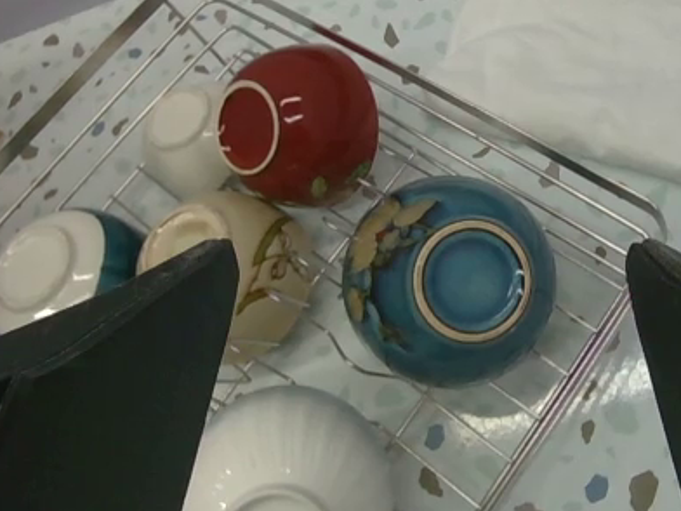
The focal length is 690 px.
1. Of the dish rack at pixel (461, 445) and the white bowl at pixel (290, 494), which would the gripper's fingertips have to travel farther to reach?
the dish rack
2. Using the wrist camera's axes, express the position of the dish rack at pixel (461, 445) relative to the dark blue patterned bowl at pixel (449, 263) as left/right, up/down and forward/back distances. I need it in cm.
right: 0.9 centimeters; down: 12.3 centimeters; forward: 7.9 centimeters
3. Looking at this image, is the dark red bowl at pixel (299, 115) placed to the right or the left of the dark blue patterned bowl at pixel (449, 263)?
left
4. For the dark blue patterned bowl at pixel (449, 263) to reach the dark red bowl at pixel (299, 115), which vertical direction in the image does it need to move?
up
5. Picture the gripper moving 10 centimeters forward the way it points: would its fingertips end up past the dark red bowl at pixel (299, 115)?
no
